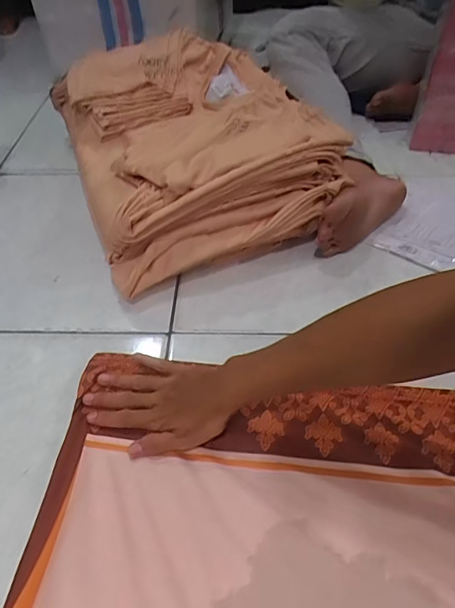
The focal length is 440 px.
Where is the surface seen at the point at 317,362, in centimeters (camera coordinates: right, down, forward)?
(7.6, 4.9, 37.4)

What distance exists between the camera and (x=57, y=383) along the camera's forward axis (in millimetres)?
547

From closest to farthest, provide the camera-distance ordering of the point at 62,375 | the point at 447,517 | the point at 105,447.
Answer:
the point at 447,517
the point at 105,447
the point at 62,375

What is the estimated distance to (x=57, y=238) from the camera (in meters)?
0.716

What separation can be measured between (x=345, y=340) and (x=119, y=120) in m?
0.619

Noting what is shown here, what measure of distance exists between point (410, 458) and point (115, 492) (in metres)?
0.311

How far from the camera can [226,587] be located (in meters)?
0.396

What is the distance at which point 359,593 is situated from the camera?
39.0cm

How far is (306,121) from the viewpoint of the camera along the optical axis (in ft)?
2.221

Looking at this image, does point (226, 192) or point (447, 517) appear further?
point (226, 192)

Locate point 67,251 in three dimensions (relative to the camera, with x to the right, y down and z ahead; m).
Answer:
(-0.254, -0.084, 0.701)

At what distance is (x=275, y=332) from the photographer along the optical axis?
621 millimetres

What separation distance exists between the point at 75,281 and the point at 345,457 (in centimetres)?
45.5

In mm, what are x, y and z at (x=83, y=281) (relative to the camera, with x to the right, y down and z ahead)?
(-217, -34, 670)

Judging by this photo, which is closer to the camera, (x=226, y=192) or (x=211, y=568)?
(x=211, y=568)

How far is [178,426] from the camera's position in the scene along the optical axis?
1.528 feet

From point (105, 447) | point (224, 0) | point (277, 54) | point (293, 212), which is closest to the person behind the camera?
point (105, 447)

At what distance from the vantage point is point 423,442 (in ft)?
1.582

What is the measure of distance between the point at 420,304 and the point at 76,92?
2.600 feet

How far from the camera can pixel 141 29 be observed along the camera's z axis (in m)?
1.045

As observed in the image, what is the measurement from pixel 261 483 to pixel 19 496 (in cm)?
25.6

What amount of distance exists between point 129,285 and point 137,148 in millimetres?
319

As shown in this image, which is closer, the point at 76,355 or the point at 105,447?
the point at 105,447
